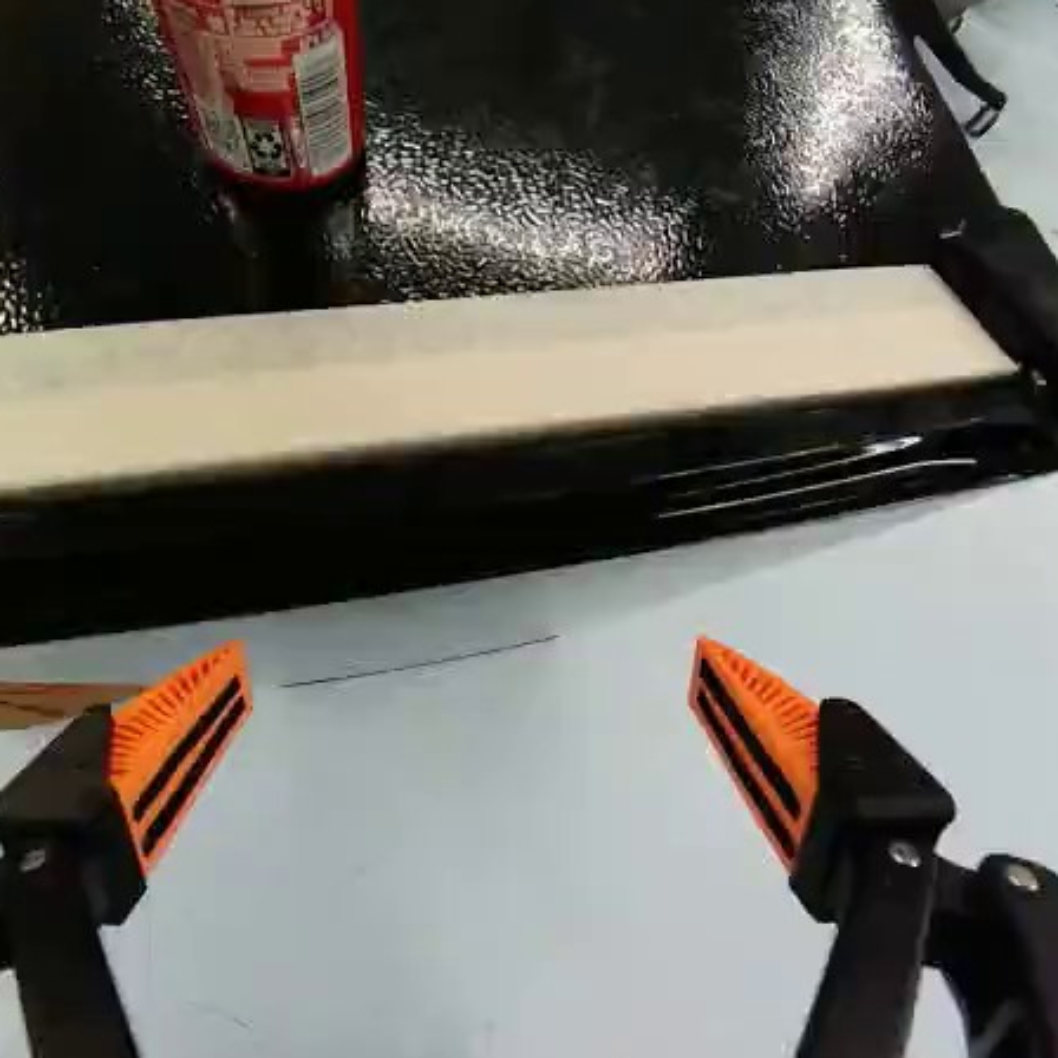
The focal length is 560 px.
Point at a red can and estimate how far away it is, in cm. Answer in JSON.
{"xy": [256, 12], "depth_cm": 14.8}
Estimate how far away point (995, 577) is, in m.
1.134
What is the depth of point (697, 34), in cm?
24.7
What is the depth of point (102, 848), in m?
0.112
